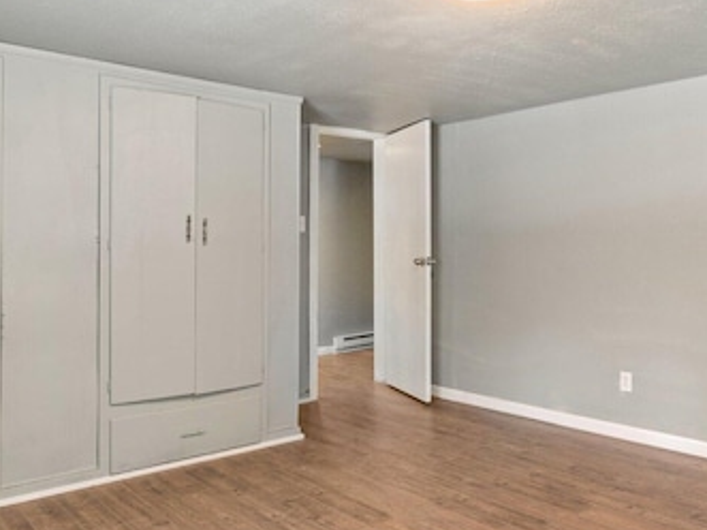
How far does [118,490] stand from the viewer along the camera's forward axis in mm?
3146

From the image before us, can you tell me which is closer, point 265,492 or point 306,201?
point 265,492

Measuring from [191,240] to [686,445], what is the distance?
3.26m

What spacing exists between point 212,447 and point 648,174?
325 cm

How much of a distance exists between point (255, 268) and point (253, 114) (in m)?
0.99

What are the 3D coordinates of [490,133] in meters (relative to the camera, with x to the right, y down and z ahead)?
(1.08, -1.05, 4.83)

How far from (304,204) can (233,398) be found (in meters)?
1.81

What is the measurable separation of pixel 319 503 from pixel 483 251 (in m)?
2.61

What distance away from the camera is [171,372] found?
3.50 metres

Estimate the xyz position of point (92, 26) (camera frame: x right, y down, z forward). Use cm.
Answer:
(-119, -108, 271)

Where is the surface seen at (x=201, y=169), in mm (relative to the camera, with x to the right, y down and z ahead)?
(-920, -575, 3623)

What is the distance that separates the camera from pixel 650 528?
2.72 meters

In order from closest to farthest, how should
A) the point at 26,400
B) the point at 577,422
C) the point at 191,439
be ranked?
the point at 26,400, the point at 191,439, the point at 577,422

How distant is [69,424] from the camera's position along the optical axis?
10.3 feet

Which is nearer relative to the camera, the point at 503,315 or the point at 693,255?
the point at 693,255

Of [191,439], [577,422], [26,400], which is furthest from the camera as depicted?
[577,422]

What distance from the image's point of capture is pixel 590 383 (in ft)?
13.9

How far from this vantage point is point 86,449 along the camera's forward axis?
10.5 feet

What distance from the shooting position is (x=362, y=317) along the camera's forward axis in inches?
303

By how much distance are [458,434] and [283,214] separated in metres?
1.90

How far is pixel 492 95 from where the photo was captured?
13.5 ft

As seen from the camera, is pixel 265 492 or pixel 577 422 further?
pixel 577 422

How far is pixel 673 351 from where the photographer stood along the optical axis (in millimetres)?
3817
